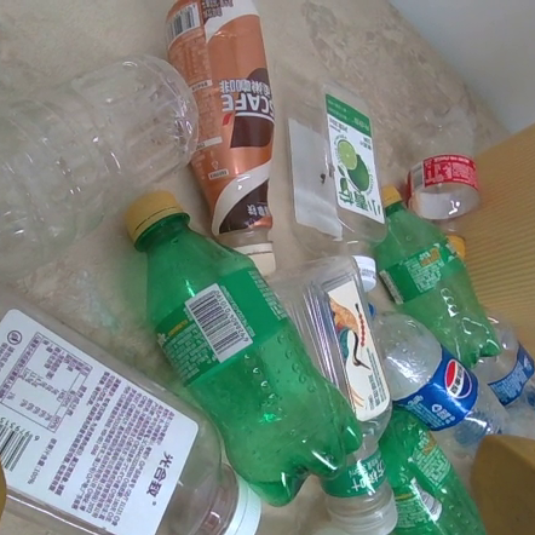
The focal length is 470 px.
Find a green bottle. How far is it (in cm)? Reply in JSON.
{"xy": [231, 344], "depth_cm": 20.5}
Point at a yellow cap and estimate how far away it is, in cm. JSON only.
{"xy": [159, 205], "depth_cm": 23.8}
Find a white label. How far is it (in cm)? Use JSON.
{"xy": [90, 447], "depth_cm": 17.7}
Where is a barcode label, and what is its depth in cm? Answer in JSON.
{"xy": [211, 309], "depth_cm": 20.8}
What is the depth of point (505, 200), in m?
0.423
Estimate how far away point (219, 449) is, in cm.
21.1
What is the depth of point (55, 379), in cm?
17.4
